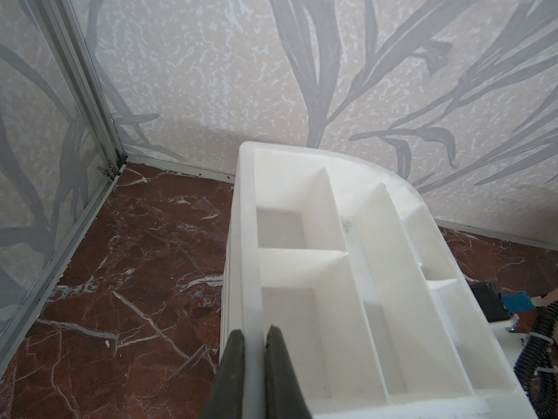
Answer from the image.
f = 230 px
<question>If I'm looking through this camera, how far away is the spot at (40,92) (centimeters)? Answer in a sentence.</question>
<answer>Measured from the camera, the spot at (40,92) is 29.3 centimeters away.</answer>
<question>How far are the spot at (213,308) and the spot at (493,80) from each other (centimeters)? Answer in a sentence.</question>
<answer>The spot at (213,308) and the spot at (493,80) are 50.2 centimeters apart.</answer>
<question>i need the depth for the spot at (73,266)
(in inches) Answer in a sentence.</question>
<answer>Along the camera's viewing axis, the spot at (73,266) is 12.6 inches out.</answer>
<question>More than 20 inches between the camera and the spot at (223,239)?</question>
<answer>nope</answer>
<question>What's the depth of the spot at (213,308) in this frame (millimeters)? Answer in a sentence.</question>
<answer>The spot at (213,308) sits 340 millimeters from the camera.</answer>
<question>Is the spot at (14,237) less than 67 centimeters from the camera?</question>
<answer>yep</answer>
